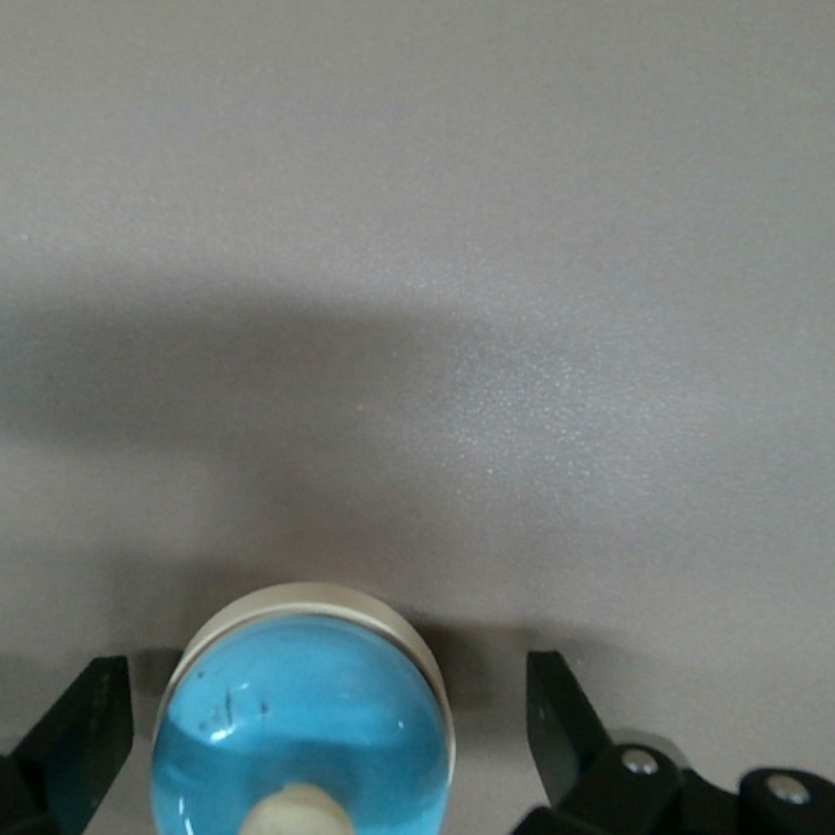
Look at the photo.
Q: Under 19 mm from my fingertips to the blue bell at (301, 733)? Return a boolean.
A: False
